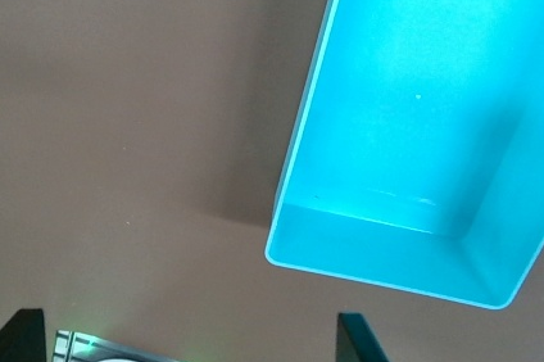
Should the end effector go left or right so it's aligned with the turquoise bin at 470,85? Right
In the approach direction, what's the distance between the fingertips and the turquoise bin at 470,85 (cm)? Approx. 33.5 cm
